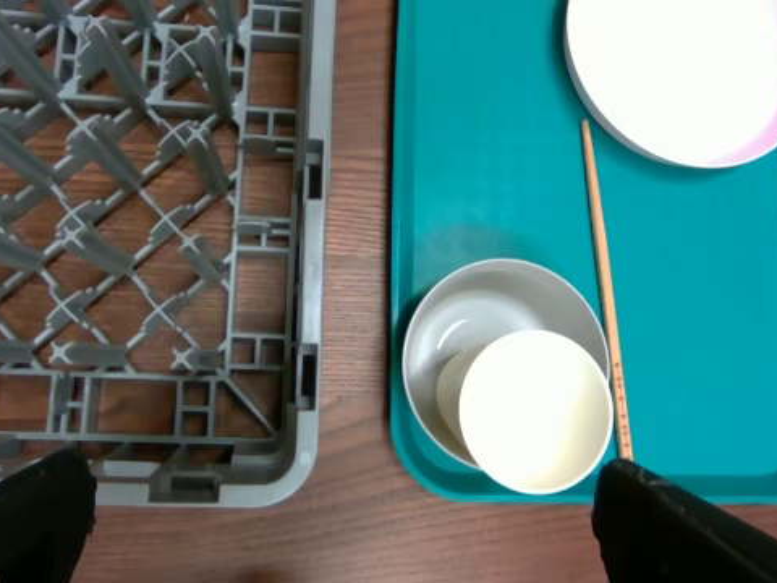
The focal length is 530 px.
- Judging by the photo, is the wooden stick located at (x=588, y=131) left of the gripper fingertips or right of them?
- right
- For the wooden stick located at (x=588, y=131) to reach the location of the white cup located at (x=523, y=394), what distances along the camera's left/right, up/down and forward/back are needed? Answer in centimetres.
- left 8.4 cm, down 16.0 cm, back 11.4 cm
